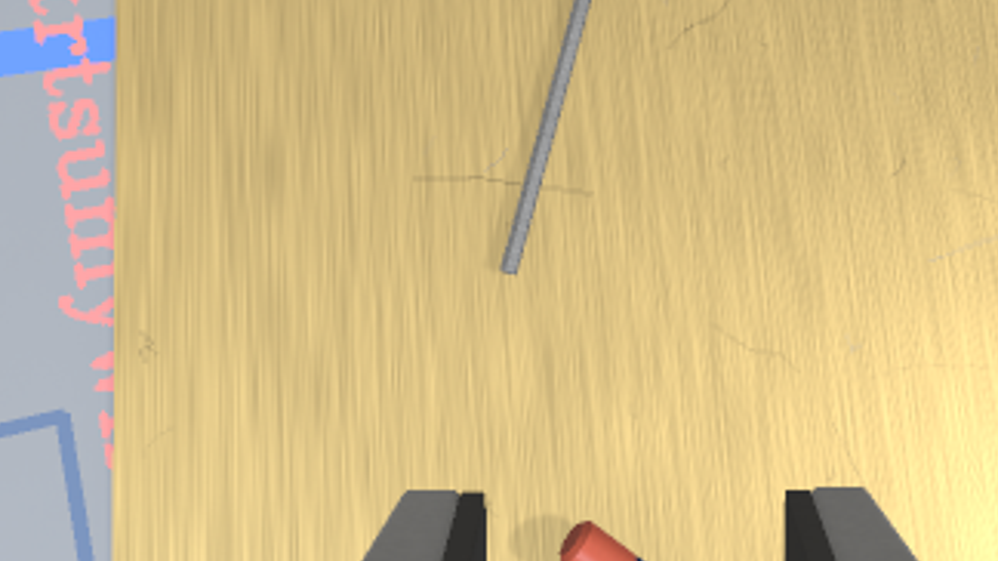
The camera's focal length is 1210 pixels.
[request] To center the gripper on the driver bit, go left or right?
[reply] Left.
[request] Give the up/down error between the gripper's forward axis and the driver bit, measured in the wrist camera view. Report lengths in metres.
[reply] 0.024 m up.
